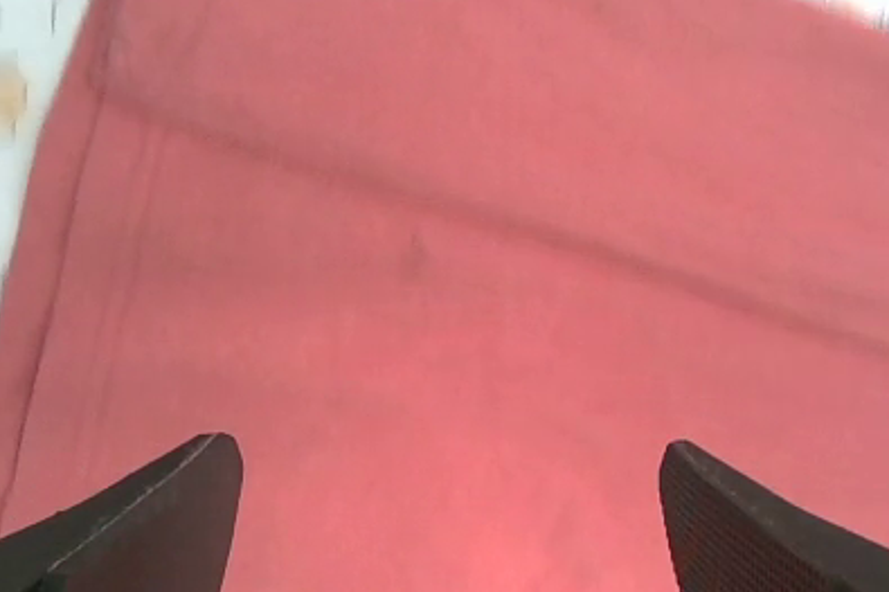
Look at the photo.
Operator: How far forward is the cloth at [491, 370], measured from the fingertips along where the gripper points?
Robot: 107 mm
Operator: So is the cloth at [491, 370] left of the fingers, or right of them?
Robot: Right
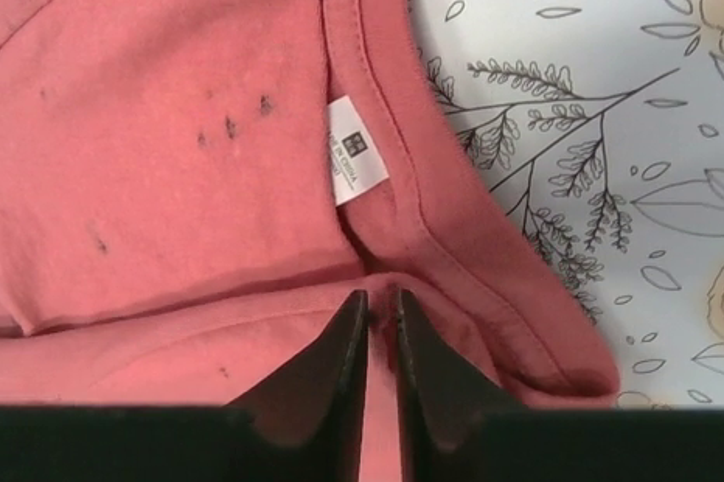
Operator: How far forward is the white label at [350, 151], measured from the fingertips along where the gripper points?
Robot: 38 mm
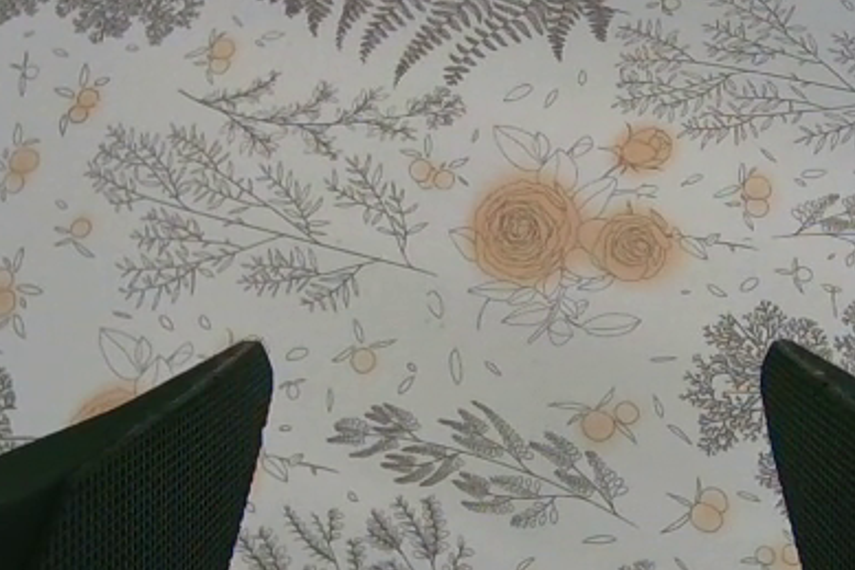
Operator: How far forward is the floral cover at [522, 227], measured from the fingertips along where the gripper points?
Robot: 136 mm
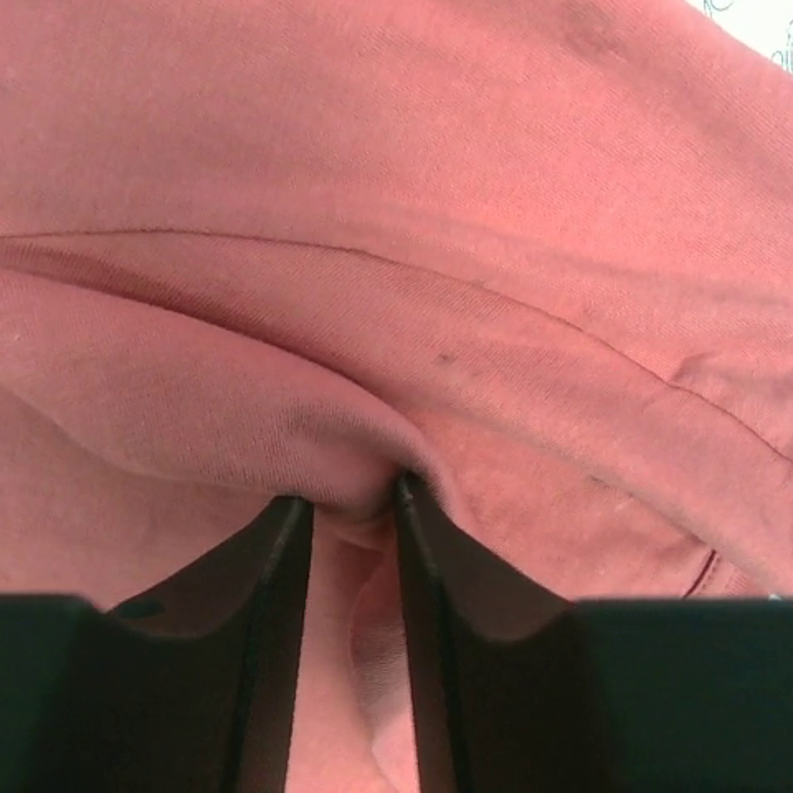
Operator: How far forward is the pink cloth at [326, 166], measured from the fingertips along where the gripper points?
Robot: 39 mm
